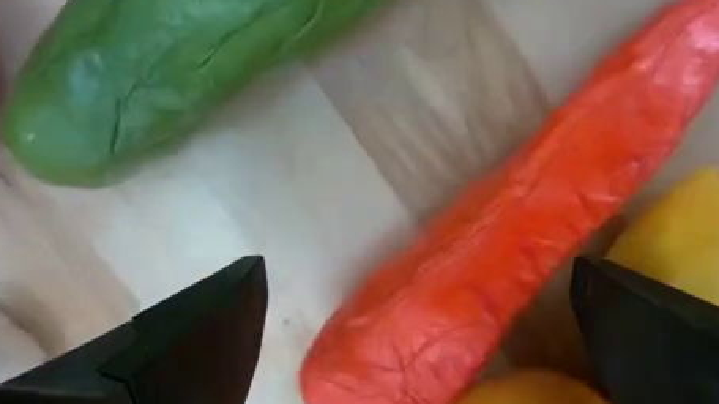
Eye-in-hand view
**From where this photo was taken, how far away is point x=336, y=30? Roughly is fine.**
0.10 meters

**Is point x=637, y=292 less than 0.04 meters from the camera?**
No

